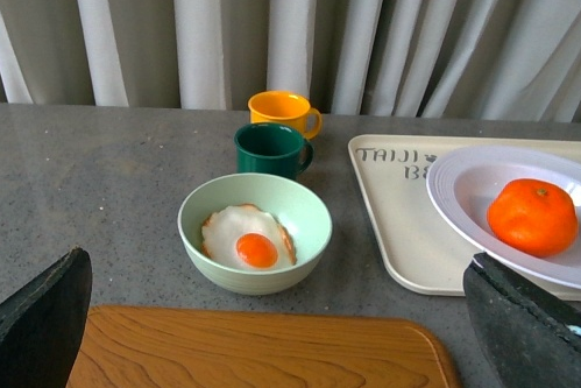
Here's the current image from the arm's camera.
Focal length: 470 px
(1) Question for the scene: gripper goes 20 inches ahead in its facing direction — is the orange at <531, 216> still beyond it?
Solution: no
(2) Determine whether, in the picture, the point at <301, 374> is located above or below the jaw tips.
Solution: In the picture, the point at <301, 374> is below the jaw tips.
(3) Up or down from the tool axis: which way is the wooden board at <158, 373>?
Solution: It's down in the gripper's frame.
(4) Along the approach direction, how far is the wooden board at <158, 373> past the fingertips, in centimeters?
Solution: 12 centimeters from the fingertips.
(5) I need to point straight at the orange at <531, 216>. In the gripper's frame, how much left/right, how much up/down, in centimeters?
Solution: Move 26 centimeters to the right and 17 centimeters down.
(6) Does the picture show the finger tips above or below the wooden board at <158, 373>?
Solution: The finger tips appear above the wooden board at <158, 373> in the picture.
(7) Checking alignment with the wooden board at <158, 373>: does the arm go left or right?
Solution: For the wooden board at <158, 373>, it's left.
